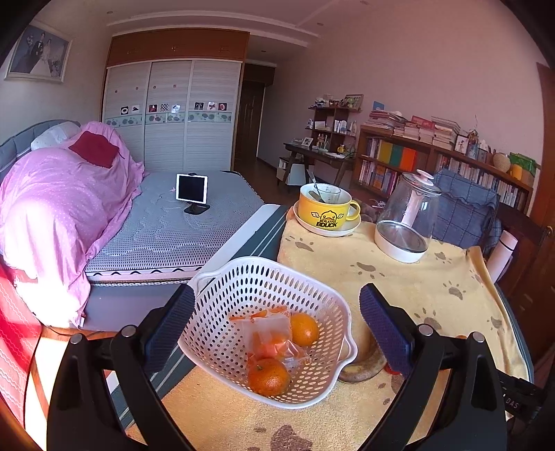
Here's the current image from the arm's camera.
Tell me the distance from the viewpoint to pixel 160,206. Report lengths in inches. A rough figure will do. ~52 inches
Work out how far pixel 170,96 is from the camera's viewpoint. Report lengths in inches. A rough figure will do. ~105 inches
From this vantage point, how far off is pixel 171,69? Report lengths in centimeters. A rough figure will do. ~242 centimeters
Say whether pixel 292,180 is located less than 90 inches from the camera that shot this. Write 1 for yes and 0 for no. 0
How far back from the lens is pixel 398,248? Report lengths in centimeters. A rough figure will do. ~43 centimeters
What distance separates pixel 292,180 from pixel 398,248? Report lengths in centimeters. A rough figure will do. ~281 centimeters
